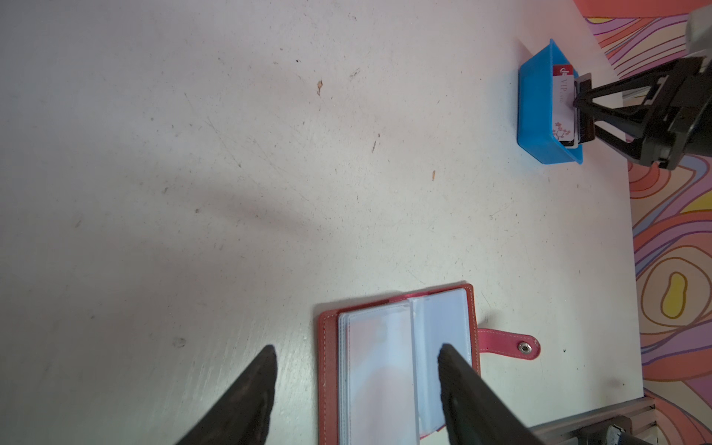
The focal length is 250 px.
Right now, the small blue tray near x=537, y=141 is 33.0 cm from the gripper tips.
